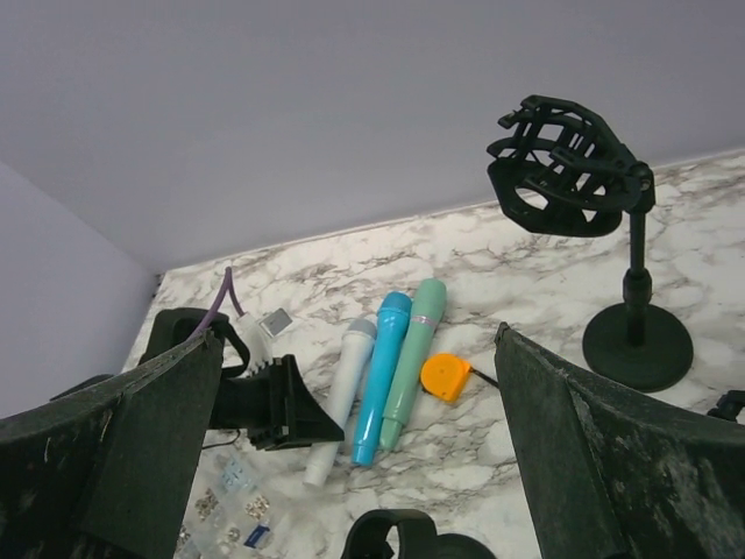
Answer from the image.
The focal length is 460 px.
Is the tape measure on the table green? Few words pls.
No, it's orange-yellow.
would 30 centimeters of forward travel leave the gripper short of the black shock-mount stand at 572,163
no
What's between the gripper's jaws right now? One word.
Nothing
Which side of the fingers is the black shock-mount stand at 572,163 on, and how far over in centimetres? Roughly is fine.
Maybe 12 centimeters to the right.
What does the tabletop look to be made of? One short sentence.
It looks like white marble with grey veins, or a marble-print surface.
